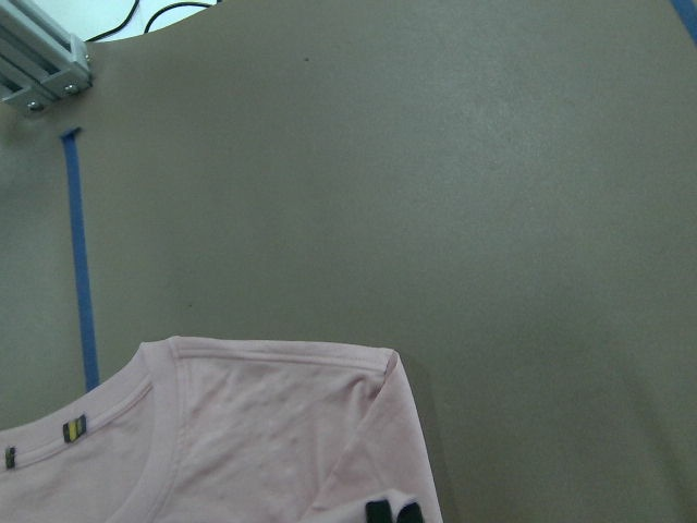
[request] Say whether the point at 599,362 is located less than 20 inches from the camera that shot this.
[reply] Yes.
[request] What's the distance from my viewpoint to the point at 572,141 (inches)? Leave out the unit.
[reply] 11
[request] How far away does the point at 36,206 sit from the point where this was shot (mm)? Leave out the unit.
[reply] 361
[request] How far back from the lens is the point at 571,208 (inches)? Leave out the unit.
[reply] 11
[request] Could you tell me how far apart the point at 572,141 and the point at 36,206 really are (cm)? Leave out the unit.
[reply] 36
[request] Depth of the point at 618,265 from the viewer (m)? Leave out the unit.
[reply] 0.26
